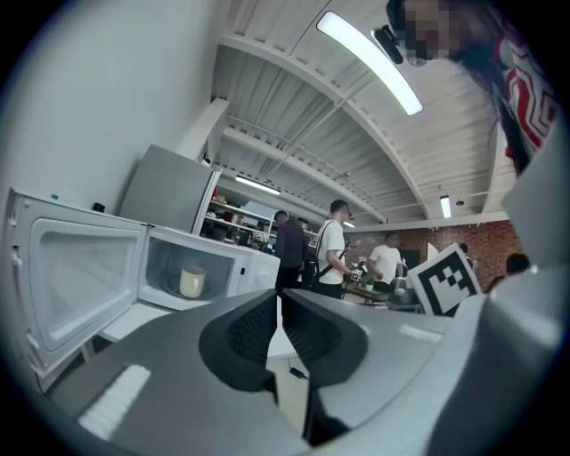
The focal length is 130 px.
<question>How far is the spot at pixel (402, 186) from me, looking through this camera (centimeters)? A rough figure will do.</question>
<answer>Roughly 238 cm.</answer>
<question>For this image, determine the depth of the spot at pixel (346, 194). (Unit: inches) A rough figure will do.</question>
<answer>Estimated at 120 in.</answer>
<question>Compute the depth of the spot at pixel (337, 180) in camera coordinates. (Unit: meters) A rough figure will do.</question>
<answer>Maybe 2.90 m.</answer>
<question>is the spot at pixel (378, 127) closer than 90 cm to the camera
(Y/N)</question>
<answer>N</answer>
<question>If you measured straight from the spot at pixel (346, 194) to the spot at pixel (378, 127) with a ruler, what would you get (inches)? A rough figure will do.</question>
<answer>They're about 71 in apart.</answer>
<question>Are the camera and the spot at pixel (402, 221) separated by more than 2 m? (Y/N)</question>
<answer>Y</answer>
